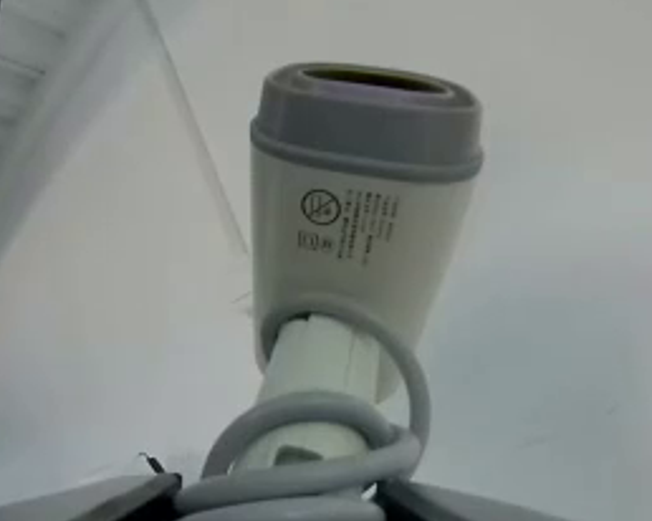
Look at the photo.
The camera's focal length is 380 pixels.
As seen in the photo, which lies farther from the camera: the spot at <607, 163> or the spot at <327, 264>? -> spot at <607, 163>
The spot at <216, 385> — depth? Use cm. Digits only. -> 72.2
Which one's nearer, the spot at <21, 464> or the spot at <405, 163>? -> spot at <405, 163>
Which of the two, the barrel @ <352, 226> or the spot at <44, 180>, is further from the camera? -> spot at <44, 180>
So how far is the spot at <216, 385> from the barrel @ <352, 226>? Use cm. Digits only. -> 70.4
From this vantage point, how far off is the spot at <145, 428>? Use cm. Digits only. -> 81.7
